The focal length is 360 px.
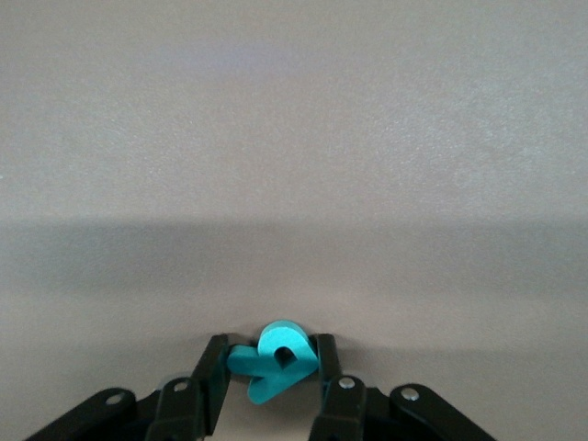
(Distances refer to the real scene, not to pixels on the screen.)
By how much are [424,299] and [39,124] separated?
183 mm

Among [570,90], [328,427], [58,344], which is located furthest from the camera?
[58,344]

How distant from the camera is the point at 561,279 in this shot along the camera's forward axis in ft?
0.481

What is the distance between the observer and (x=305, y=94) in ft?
0.483

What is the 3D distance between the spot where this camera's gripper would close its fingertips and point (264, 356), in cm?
2.0

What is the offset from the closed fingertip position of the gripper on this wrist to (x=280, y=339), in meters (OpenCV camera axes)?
(0.004, -0.012, -0.020)

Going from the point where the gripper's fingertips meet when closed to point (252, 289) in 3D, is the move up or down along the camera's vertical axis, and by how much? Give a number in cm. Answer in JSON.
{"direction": "up", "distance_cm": 3.0}

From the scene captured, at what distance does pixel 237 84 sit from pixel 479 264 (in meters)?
0.126

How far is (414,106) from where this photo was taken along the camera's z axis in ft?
0.476

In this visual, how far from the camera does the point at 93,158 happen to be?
0.506 ft

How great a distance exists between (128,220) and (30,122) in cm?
6.1

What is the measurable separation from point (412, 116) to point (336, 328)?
9.5 cm

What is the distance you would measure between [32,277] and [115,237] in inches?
1.73

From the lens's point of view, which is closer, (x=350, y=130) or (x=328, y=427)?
(x=328, y=427)

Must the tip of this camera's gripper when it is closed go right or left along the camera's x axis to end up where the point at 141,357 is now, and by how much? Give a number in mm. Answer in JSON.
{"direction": "left", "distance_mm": 59}

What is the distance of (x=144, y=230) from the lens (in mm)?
155

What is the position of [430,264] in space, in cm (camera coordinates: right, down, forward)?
(5.6, 1.8, 14.9)

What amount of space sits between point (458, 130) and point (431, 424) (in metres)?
0.109

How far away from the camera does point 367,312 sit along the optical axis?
0.152 metres

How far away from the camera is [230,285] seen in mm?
155

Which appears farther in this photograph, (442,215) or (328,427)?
(442,215)

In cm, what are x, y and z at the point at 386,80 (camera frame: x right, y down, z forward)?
(3.7, -5.8, 14.5)

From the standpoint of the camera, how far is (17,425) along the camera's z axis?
0.543 feet

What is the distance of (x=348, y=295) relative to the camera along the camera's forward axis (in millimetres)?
152

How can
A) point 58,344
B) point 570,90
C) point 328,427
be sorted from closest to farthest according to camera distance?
point 328,427 < point 570,90 < point 58,344

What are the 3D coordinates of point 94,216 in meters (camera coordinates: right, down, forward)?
(-0.089, -0.002, 0.156)

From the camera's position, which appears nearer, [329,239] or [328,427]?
[328,427]
